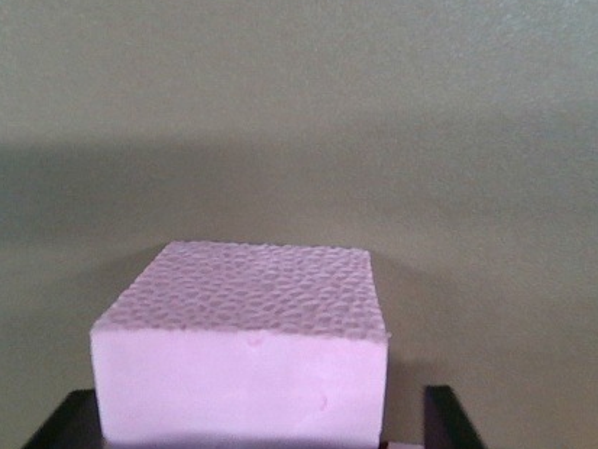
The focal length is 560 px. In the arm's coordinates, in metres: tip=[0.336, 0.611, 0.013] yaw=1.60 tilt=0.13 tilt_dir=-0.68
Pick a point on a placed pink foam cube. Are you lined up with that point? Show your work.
Placed pink foam cube: pixel (248, 400)
Going straight down, the gripper lands at: (264, 396)
Error right in the picture ≈ 0.004 m
Error up in the picture ≈ 0.028 m
Picture right, in the arm's axes = (cos(yaw), sin(yaw)) = (cos(1.60), sin(1.60)) = (-0.029, 1.000)
Picture up, in the arm's axes = (-sin(yaw), cos(yaw)) = (-1.000, -0.029)
Move = error right × picture right + error up × picture up = 0.004 × (-0.029, 1.000) + 0.028 × (-1.000, -0.029) = (-0.028, 0.003) m
Target = tip + move = (0.336, 0.611) + (-0.028, 0.003) = (0.308, 0.614) m
Distance to move = √((-0.028)² + 0.003²) = 0.028 m
Lined up (within 0.02 m)? 0.028 ≥ 0.02, so no
